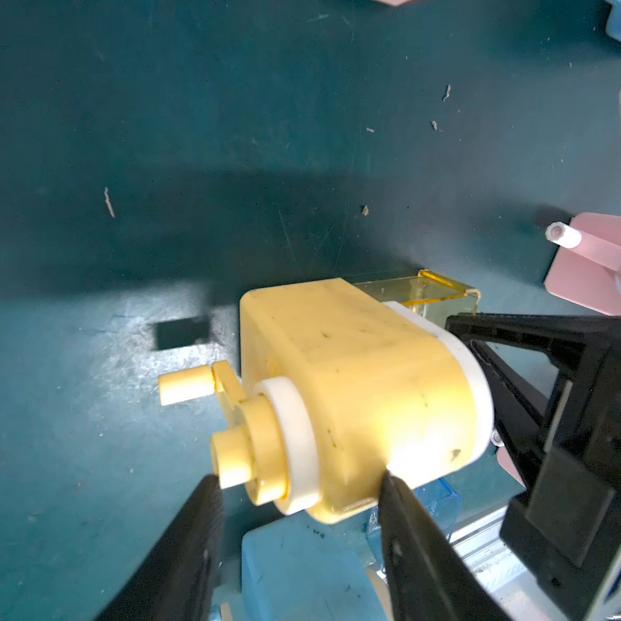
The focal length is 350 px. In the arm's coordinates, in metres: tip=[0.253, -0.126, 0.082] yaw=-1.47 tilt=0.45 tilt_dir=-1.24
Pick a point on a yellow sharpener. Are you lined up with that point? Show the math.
Yellow sharpener: at (354, 398)
Going straight down, the gripper lands at: (303, 500)
Gap right in the image ~ 0.015 m
Gap up in the image ~ 0.028 m
Image right, in the arm's axes = (cos(yaw), sin(yaw)) = (cos(-1.47), sin(-1.47)) = (0.101, -0.995)
Image up, in the arm's axes = (-sin(yaw), cos(yaw)) = (0.995, 0.101)
Move = gap right * image right + gap up * image up = 0.015 * (0.101, -0.995) + 0.028 * (0.995, 0.101) = (0.029, -0.012) m
New position = tip + move = (0.253, -0.126) + (0.029, -0.012) = (0.282, -0.138) m
Distance to move = sqrt(0.029**2 + (-0.012)**2) = 0.031 m
Lined up (within 0.02 m)? 0.031 >= 0.02, so no
